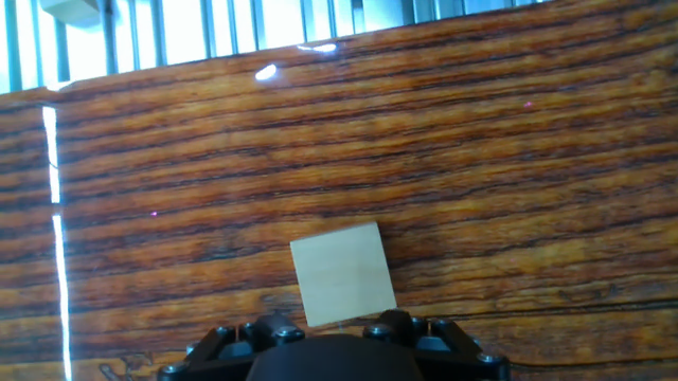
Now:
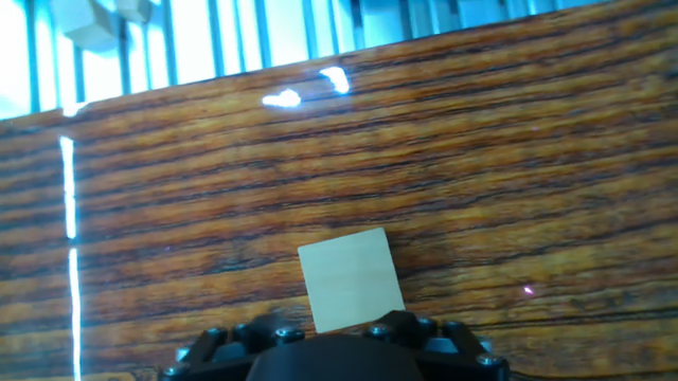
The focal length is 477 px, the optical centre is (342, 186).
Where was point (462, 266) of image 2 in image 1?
[453, 257]
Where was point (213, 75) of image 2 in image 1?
[204, 55]
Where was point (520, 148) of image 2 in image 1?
[517, 141]
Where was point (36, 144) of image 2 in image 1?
[18, 125]
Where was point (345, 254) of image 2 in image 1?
[339, 249]
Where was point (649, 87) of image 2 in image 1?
[652, 82]
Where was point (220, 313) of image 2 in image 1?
[211, 301]
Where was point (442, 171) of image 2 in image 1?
[437, 163]
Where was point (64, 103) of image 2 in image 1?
[47, 81]
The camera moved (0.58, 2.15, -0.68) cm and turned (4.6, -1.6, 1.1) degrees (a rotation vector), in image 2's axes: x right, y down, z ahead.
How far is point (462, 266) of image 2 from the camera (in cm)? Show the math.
Match in image 1: (453, 257)
Lens distortion: small
Without the rotation = (453, 257) rotated by (-4.6, 1.6, -1.1) degrees = (471, 295)
Disparity in y = 295 − 266 = 29 px
Pixels from centre = 295 − 186 = 109 px
Depth = (focal length × move down − pixels from centre × move ahead) ÷ disparity = (477 × 2.15 − 109 × (-0.68)) ÷ 29 = (1025.55 − (-74.12)) ÷ 29 = 1099.67 ÷ 29 = 37.9 cm
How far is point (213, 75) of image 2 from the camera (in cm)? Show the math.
Match in image 1: (204, 55)
Lens distortion: small
Without the rotation = (204, 55) rotated by (-4.6, 1.6, -1.1) degrees = (219, 99)
Disparity in y = 99 − 75 = 24 px
Pixels from centre = 99 − 186 = -87 px
Depth = (focal length × move down − pixels from centre × move ahead) ÷ disparity = (477 × 2.15 − (-87) × (-0.68)) ÷ 24 = (1025.55 − 59.16) ÷ 24 = 966.39 ÷ 24 = 40.3 cm
